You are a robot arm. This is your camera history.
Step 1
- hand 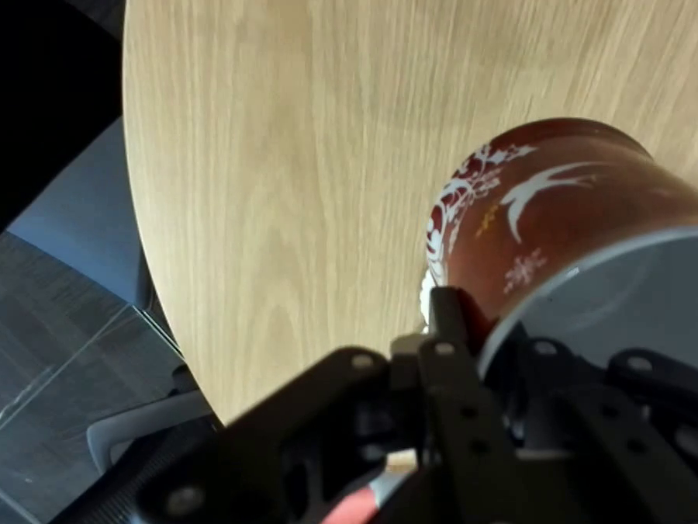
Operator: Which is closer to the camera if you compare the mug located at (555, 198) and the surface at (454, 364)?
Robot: The surface at (454, 364).
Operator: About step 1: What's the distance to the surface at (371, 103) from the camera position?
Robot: 29.3cm.
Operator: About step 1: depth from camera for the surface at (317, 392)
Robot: 11.0cm.
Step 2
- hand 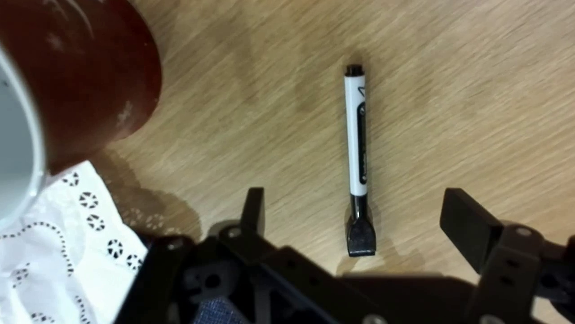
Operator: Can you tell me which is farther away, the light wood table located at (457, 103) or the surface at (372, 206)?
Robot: The surface at (372, 206).
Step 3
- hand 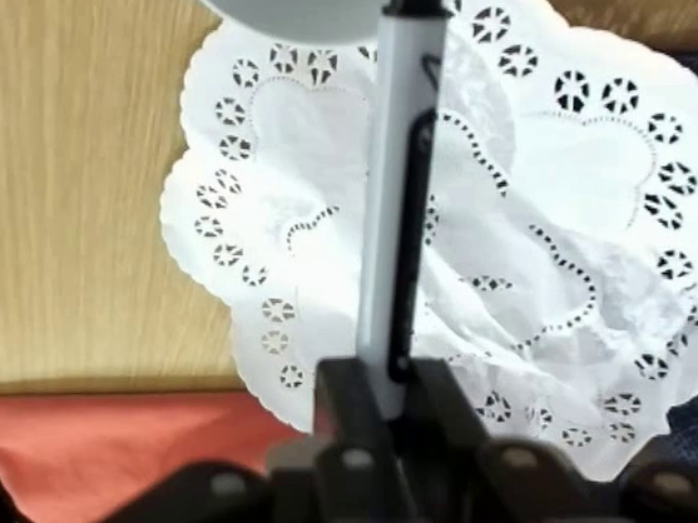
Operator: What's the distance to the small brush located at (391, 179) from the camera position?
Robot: 15.2cm.
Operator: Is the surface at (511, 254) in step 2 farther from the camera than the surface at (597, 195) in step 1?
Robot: No.
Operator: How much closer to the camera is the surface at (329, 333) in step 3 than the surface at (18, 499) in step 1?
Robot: 216.6cm.
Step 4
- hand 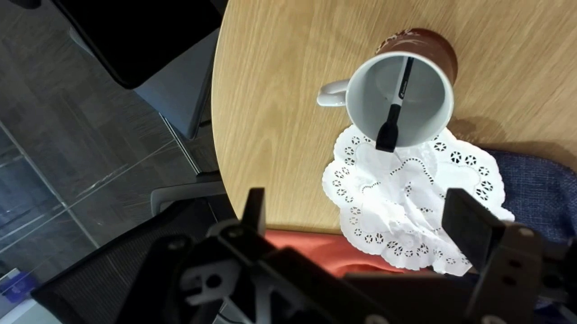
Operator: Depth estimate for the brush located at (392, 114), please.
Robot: 31.3cm.
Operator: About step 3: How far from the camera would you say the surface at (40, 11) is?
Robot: 36.2cm.
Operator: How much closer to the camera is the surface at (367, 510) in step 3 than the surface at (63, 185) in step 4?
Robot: 236.1cm.
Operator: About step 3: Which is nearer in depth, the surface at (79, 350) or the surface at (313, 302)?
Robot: The surface at (313, 302).
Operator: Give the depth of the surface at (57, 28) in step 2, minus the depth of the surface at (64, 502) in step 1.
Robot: -234.6cm.
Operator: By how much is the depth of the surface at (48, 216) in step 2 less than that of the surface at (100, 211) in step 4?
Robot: 223.6cm.
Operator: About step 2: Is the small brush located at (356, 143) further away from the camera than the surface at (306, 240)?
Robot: No.
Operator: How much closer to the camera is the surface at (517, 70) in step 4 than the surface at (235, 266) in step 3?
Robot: 9.4cm.
